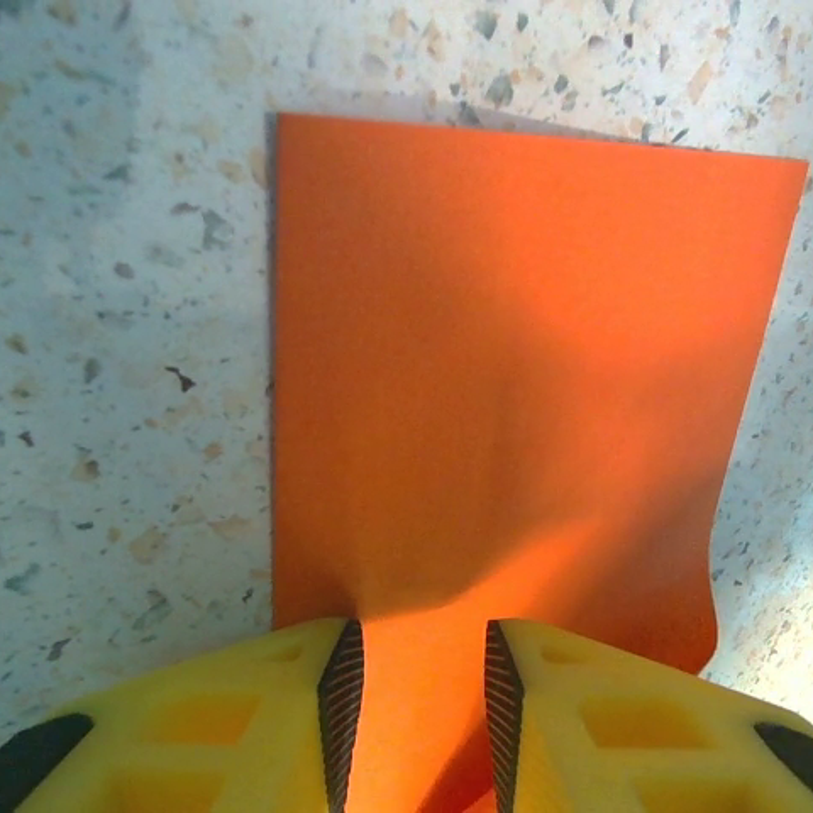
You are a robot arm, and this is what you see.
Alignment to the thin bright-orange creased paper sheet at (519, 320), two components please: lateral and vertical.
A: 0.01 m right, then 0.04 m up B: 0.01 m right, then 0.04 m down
A
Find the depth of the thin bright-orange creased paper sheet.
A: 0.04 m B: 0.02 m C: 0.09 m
C
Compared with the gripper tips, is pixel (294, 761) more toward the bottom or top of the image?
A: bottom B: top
A
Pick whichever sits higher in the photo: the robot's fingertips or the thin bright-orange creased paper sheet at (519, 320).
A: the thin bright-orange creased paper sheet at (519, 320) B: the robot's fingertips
A
